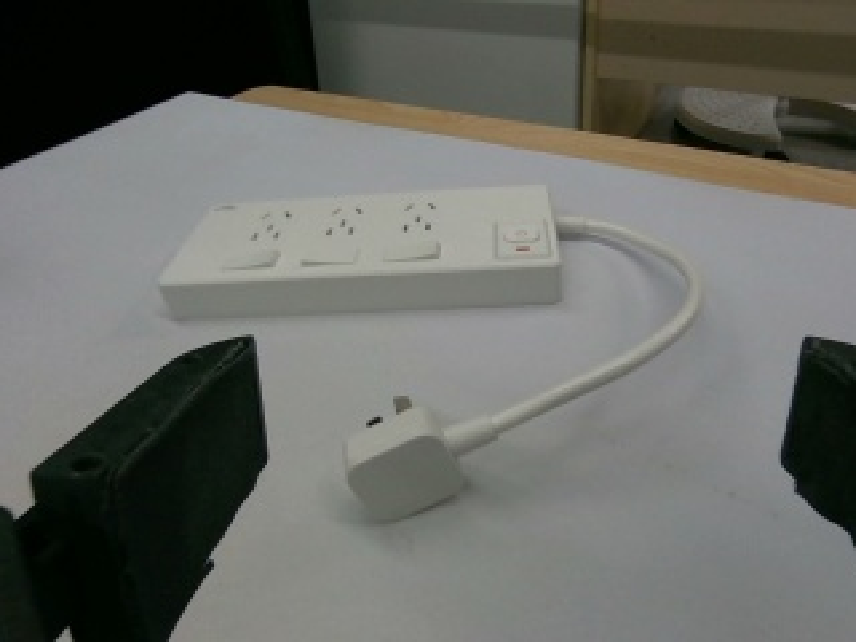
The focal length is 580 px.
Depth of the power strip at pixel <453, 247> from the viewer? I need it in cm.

approx. 30.7 centimeters

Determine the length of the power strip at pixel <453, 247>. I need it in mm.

approx. 212 millimeters

